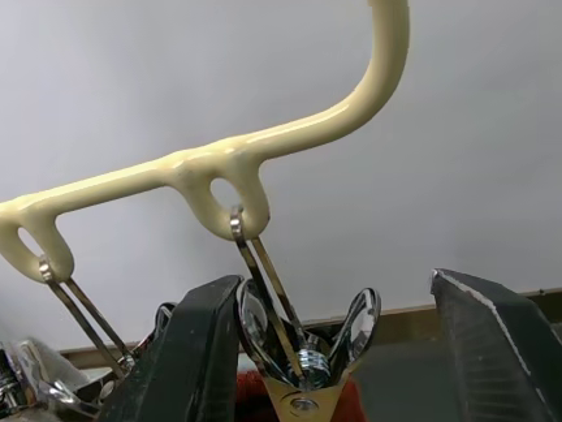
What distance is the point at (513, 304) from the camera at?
I'd say 7.8 cm.

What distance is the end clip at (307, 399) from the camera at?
I'd say 11.3 cm.

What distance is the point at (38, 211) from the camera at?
I'd say 12.9 cm.

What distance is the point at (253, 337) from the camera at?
I'd say 10.5 cm.

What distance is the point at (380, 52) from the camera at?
I'd say 9.2 cm.

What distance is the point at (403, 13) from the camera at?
I'd say 8.6 cm.

